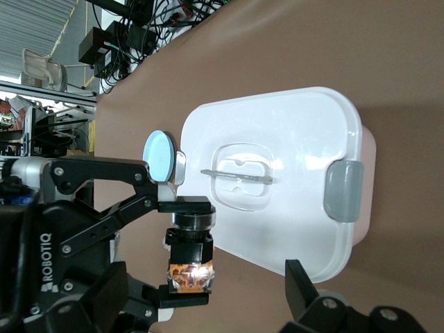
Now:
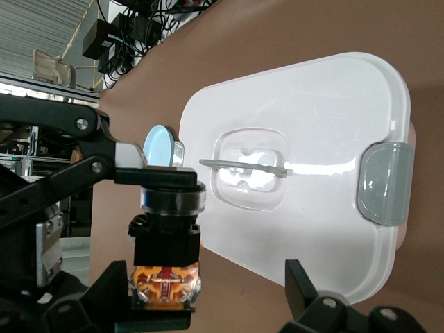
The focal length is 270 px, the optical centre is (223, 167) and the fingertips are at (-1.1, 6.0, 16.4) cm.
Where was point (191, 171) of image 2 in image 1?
[206, 201]
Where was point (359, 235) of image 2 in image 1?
[326, 230]
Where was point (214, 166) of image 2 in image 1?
[212, 175]
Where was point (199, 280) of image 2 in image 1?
[213, 272]
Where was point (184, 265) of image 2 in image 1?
[203, 262]
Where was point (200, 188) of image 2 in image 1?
[212, 211]
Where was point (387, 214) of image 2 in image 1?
[345, 213]
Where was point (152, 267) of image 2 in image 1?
[182, 264]
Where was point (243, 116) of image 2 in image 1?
[235, 132]
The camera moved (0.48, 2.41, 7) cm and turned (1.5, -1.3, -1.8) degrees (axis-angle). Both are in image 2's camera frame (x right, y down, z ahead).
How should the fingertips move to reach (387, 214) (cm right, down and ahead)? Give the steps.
Match in image 1: (345, 213)
Lens distortion: small
With the camera's turn undone = (345, 213) rotated by (-1.5, 1.3, 1.8) degrees = (351, 225)
Shift in x = 351 - 387 = -36 px
Pixels from centre = 351 - 223 = 128 px
Depth = (focal length * move right - pixels from centre * move ahead) / shift = (270 * 0.48 - 128 * 7) / (-36) = (129.6 - 896) / (-36) = -766.4 / (-36) = 21.3 cm
Right of the camera ≈ 13.1 cm
Down from the camera ≈ 3.7 cm
From the fingertips = (right, down, depth) - fingertips = (13.1, 3.7, 21.3) - (-1.1, 6.0, 16.4) = (14.2, -2.3, 4.9) cm
Would the fingertips close on that exact spot? no
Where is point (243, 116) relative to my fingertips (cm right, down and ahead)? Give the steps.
Match in image 1: (235, 132)
Lens distortion: small
With the camera's turn undone = (235, 132) rotated by (-1.5, 1.3, 1.8) degrees = (242, 140)
Shift in y = 140 - 116 = 24 px
Pixels from centre = 140 - 167 = -27 px
Depth = (focal length * move down - pixels from centre * move ahead) / shift = (270 * 2.41 - (-27) * 7) / 24 = (650.7 - (-189)) / 24 = 839.7 / 24 = 35.0 cm
Right of the camera = (x - centre x) * depth / focal length = (243 - 223) * 35.0 / 270 = 2.6 cm
Down from the camera = (y - centre y) * depth / focal length = (116 - 167) * 35.0 / 270 = -6.6 cm
From the fingertips = (right, down, depth) - fingertips = (2.6, -6.6, 35.0) - (-1.1, 6.0, 16.4) = (3.7, -12.6, 18.6) cm
Would the fingertips close on that exact spot? no
